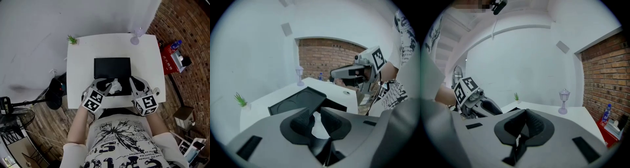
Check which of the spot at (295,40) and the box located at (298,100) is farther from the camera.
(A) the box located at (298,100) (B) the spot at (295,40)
(B)
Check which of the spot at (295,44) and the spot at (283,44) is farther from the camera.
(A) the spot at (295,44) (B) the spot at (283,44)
(A)
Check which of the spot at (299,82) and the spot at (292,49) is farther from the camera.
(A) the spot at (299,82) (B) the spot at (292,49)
(B)
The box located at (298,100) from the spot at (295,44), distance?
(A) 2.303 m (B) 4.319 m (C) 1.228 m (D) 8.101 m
(C)
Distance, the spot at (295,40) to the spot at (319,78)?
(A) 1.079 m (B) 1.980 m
(A)
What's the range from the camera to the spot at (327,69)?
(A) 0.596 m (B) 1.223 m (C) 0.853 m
(B)
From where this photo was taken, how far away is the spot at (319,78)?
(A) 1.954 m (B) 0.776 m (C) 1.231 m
(C)
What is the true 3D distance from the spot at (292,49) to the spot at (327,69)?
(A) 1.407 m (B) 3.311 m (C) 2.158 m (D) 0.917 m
(D)
